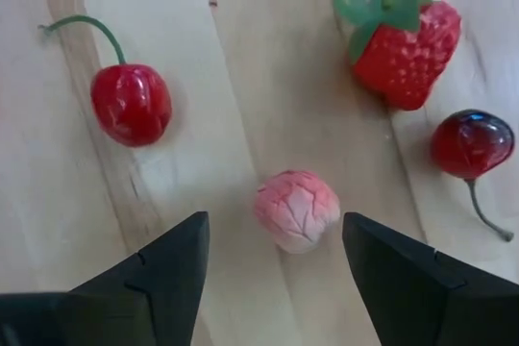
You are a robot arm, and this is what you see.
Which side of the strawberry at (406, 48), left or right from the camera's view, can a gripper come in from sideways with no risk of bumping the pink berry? Right
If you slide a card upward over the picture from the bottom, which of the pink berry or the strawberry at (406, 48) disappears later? The strawberry
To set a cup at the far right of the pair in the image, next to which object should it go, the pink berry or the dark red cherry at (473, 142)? The dark red cherry
